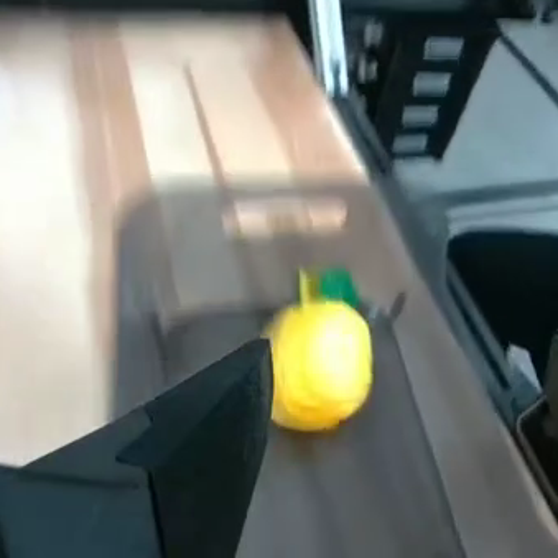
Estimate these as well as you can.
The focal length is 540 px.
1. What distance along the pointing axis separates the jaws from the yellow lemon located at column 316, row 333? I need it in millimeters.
approximately 103 millimeters
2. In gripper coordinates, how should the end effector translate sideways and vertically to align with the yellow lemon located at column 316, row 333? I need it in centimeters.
2.8 centimeters to the left, 4.7 centimeters down
